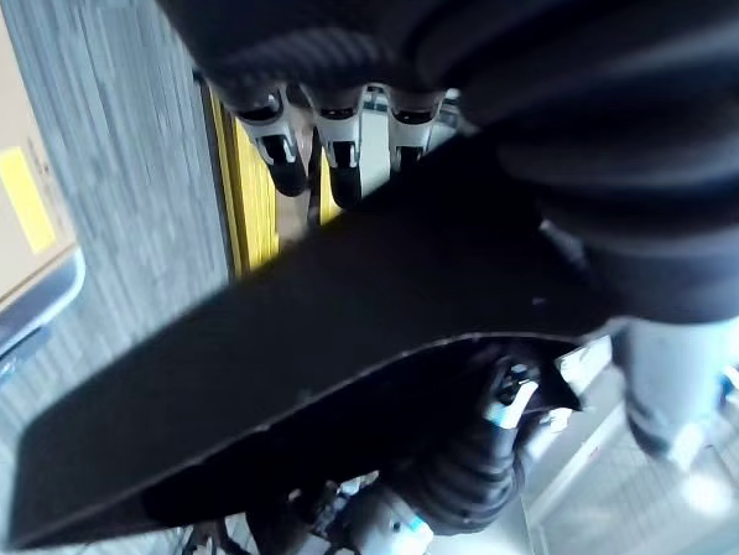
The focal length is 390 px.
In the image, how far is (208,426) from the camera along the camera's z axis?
101mm

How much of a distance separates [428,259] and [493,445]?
0.152 metres

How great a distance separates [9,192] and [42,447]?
0.396 meters

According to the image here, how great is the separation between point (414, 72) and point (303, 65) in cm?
2.1

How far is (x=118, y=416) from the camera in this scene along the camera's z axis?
115 mm

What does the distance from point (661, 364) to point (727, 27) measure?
0.075 meters

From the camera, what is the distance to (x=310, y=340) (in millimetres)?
99

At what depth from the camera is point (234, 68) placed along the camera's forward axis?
81 millimetres

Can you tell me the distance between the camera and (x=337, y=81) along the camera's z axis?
8.8 cm

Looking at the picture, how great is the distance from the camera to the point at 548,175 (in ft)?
0.206

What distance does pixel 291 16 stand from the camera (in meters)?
0.067

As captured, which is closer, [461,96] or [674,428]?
[461,96]

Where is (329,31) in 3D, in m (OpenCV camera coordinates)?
(-0.006, -0.040, 0.068)

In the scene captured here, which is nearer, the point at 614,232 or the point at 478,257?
the point at 614,232

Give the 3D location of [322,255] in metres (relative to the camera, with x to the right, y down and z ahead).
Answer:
(-0.013, -0.006, 0.107)

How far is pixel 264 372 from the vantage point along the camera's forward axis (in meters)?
0.100

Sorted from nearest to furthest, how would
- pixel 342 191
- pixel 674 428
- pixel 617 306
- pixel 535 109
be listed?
pixel 535 109, pixel 617 306, pixel 674 428, pixel 342 191

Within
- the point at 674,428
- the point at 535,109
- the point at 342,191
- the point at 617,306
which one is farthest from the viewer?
the point at 342,191

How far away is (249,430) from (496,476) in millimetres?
160

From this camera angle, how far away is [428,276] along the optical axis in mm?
94

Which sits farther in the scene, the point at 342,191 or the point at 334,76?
the point at 342,191

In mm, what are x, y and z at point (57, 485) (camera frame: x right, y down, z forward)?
(-94, 63, 116)

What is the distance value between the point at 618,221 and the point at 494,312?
1.31 inches
